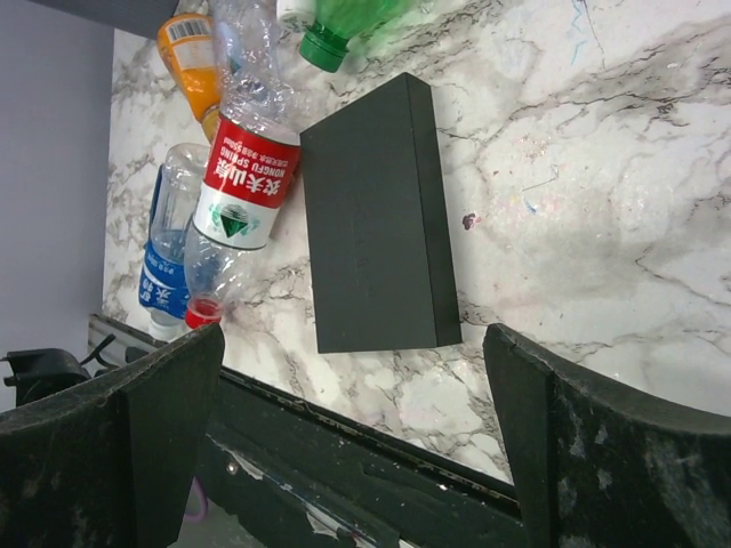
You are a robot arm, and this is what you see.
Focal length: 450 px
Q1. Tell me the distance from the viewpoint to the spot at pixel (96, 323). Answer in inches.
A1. 28.3 in.

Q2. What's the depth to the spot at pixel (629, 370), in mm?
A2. 198 mm.

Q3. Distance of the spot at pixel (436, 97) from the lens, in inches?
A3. 10.7 in.

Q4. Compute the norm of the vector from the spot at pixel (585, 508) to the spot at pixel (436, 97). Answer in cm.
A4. 24.5 cm.

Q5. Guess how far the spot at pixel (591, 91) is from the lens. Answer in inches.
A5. 8.3 in.

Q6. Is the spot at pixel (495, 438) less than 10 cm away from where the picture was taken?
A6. No.

